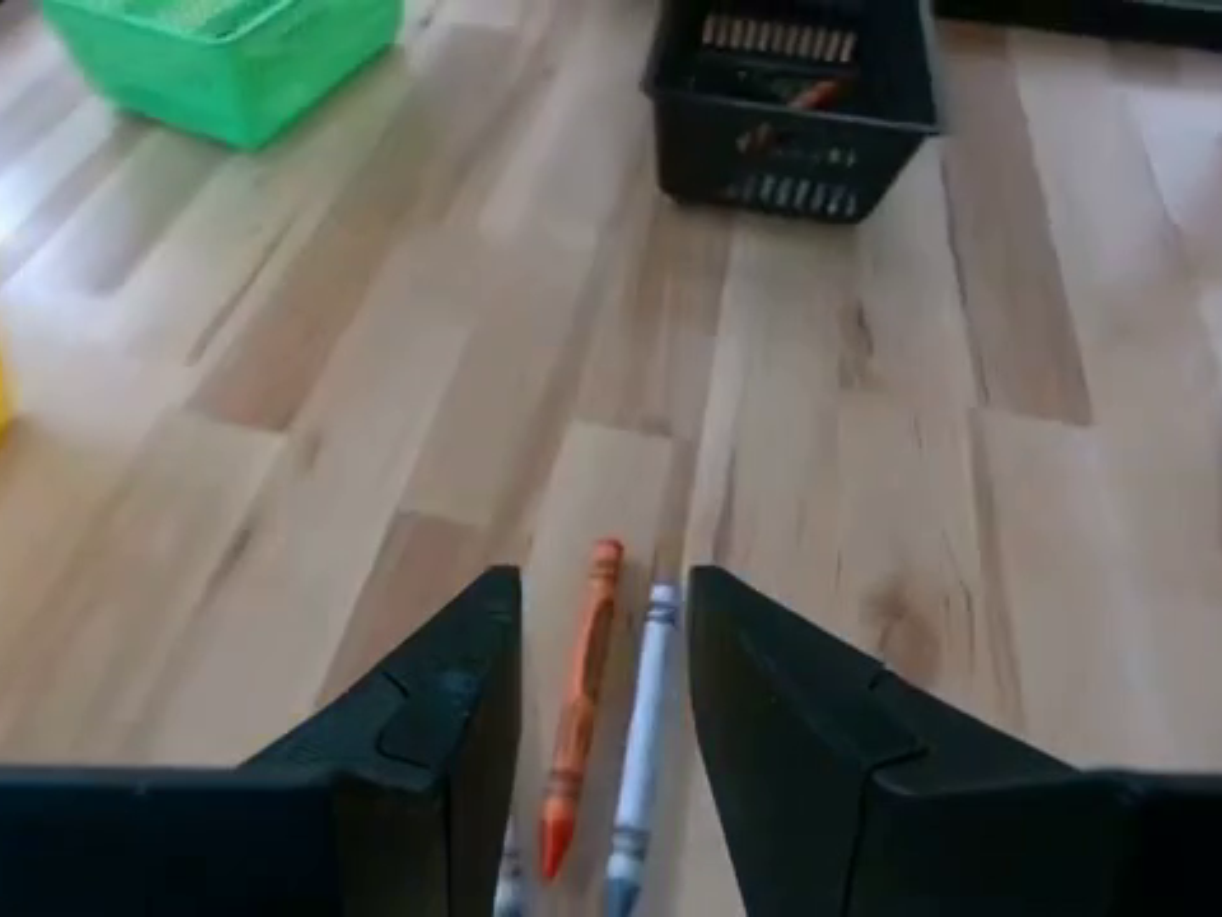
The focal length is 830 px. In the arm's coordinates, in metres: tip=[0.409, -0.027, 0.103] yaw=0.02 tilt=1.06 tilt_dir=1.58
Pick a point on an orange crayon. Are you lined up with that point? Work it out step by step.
Orange crayon: at (574, 737)
Going straight down, the gripper lands at: (573, 852)
Gap right in the image ≈ 0.001 m
Gap up in the image ≈ 0.027 m
Image right, in the arm's axes = (cos(yaw), sin(yaw)) = (cos(0.02), sin(0.02)) = (1.000, 0.020)
Image up, in the arm's axes = (-sin(yaw), cos(yaw)) = (-0.020, 1.000)
Move = gap right × image right + gap up × image up = 0.001 × (1.000, 0.020) + 0.027 × (-0.020, 1.000) = (0.000, 0.027) m
Target = tip + move = (0.409, -0.027) + (0.000, 0.027) = (0.409, 0.000) m
Length of the move = √(0.000² + 0.027²) = 0.027 m
Lined up (within 0.02 m)? 0.027 ≥ 0.02, so no
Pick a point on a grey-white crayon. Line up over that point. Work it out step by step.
Grey-white crayon: at (630, 831)
Going straight down, the gripper lands at: (573, 852)
Gap right in the image ≈ 0.013 m
Gap up in the image ≈ 0.004 m
Image right, in the arm's axes = (cos(yaw), sin(yaw)) = (cos(0.02), sin(0.02)) = (1.000, 0.020)
Image up, in the arm's axes = (-sin(yaw), cos(yaw)) = (-0.020, 1.000)
Move = gap right × image right + gap up × image up = 0.013 × (1.000, 0.020) + 0.004 × (-0.020, 1.000) = (0.013, 0.004) m
Target = tip + move = (0.409, -0.027) + (0.013, 0.004) = (0.422, -0.023) m
Length of the move = √(0.013² + 0.004²) = 0.014 m
Lined up before the move (within 0.02 m)? 0.014 < 0.02, so yes
